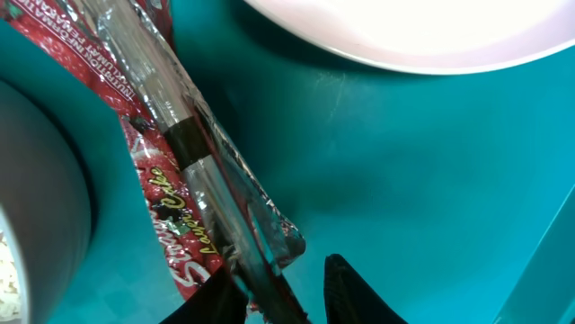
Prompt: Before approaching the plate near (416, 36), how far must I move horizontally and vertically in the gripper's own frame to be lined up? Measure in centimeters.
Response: Right 4.1 centimeters and up 6.8 centimeters.

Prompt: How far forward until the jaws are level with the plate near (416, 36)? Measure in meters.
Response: 0.028 meters.

